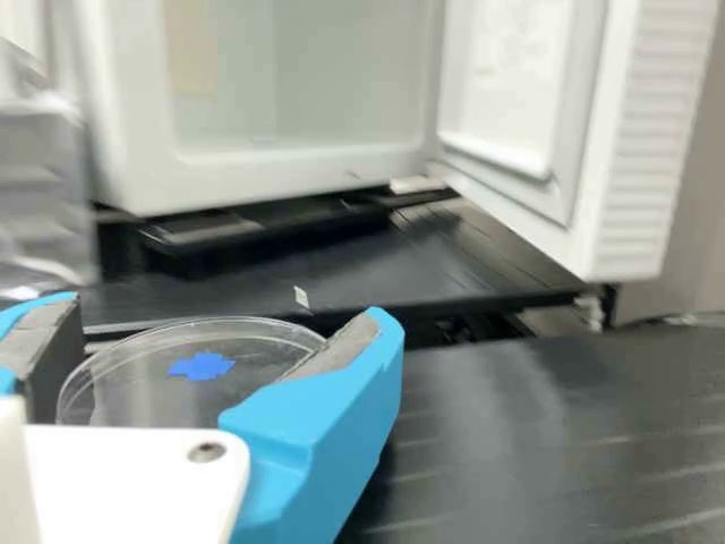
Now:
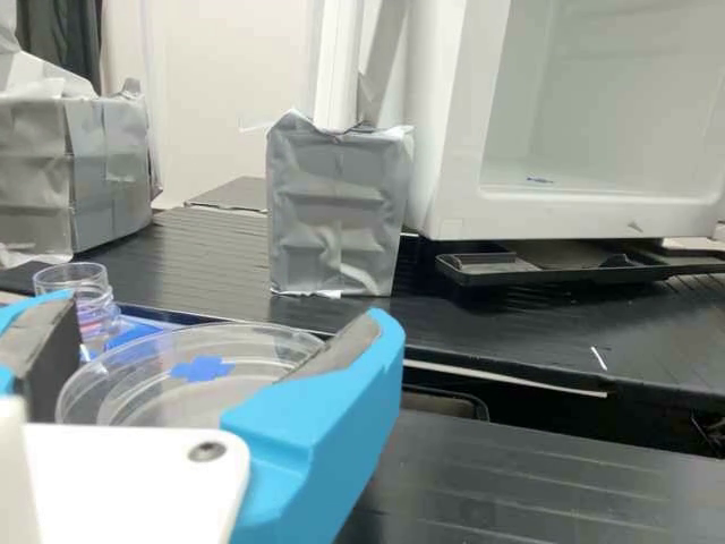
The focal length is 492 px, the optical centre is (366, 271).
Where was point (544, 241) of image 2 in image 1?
[274, 201]
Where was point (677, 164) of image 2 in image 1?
[387, 115]
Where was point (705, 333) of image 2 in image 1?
[403, 256]
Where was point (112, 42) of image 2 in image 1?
out of view
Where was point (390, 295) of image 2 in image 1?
[100, 282]
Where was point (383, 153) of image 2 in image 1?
[41, 127]
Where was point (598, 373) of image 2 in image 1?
[295, 309]
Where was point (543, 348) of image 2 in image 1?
[251, 299]
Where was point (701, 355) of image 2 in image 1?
[392, 274]
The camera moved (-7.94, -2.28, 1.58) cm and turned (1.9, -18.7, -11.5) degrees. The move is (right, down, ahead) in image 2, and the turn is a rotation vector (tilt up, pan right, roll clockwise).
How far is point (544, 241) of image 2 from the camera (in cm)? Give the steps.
Match in image 1: (274, 201)
Lens distortion: small
Corrected for the turn = (274, 201) rotated by (-1.9, 18.7, 11.5) degrees = (449, 217)
Parallax in x = 449 - 544 = -95 px
Pixels from centre = 449 - 366 = 83 px
Depth = (focal length * move right - pixels from centre * move ahead) / parallax = (492 * (-7.94) - 83 * 1.58) / (-95) = (-3906.48 - 131.14) / (-95) = -4037.62 / (-95) = 42.5 cm
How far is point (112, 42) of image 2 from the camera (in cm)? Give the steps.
Match in image 1: out of view, so can't triangulate
Depth by eye ≈ 133.0 cm
